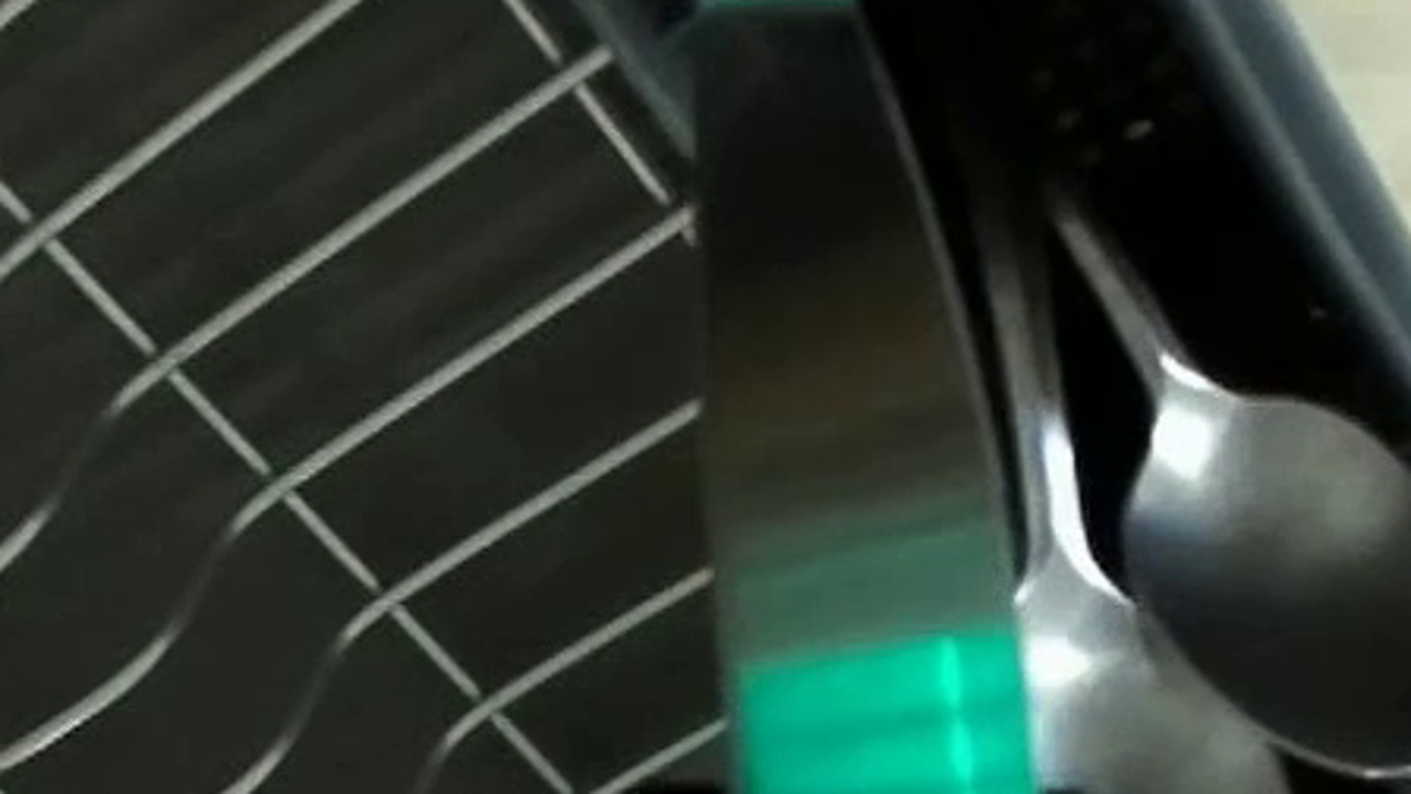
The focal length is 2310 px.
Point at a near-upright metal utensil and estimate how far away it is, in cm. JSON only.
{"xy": [1302, 571], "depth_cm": 27.0}
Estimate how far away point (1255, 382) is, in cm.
28.6
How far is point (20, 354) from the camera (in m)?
0.39
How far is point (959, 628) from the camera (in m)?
0.15
